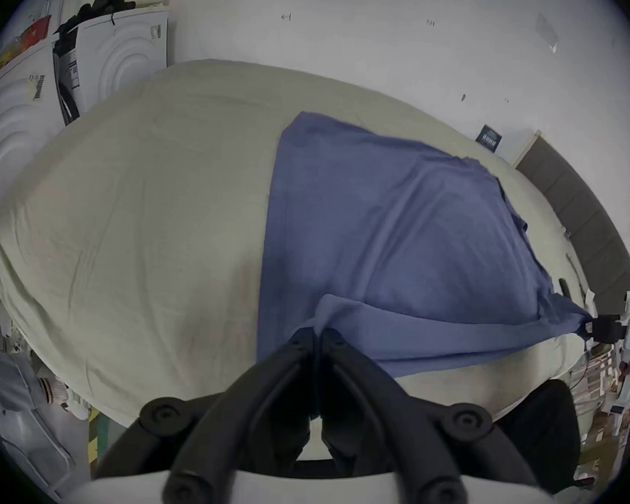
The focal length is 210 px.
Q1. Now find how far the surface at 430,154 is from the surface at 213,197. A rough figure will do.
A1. 0.41 m.

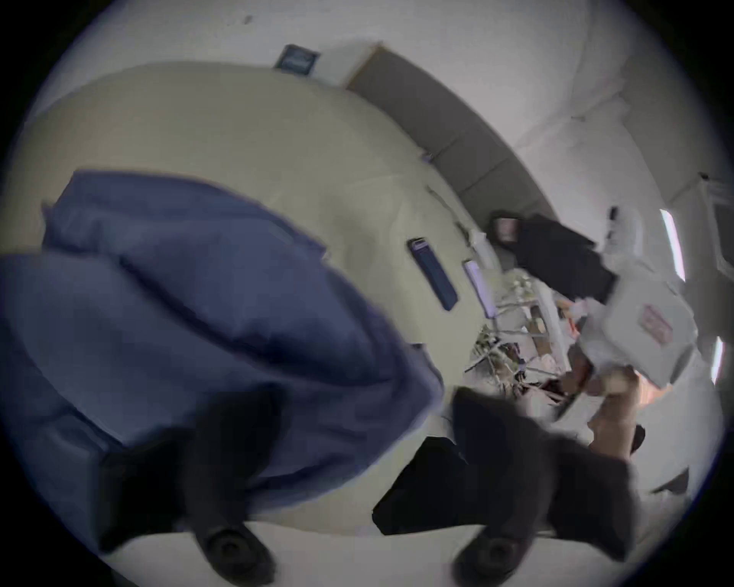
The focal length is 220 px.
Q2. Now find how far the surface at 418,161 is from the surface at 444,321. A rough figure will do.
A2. 0.49 m.

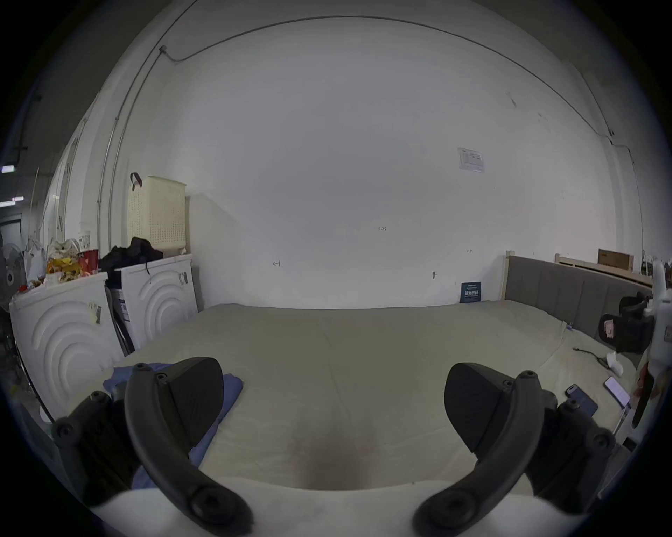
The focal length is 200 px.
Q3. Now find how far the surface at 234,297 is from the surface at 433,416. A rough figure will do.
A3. 1.29 m.

